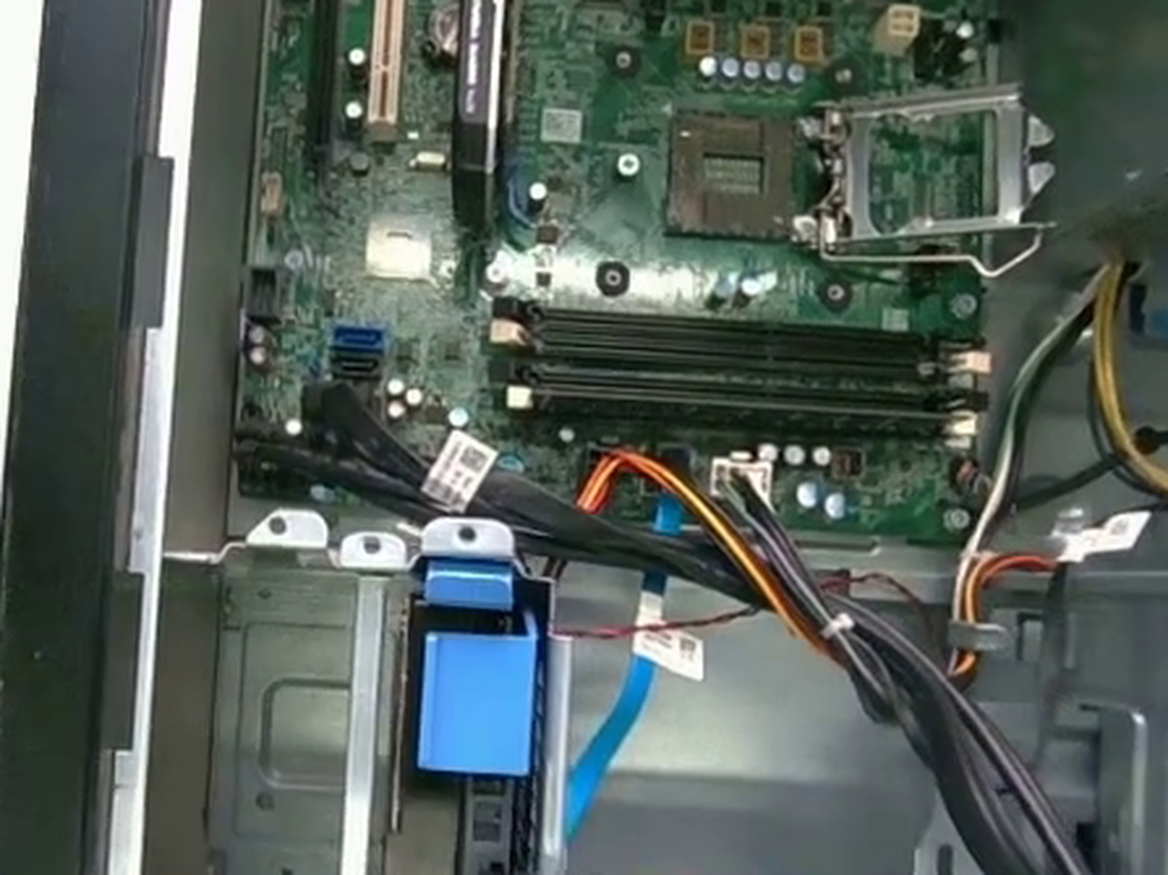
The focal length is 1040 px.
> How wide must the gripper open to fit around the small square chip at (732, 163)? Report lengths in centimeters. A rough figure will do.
4
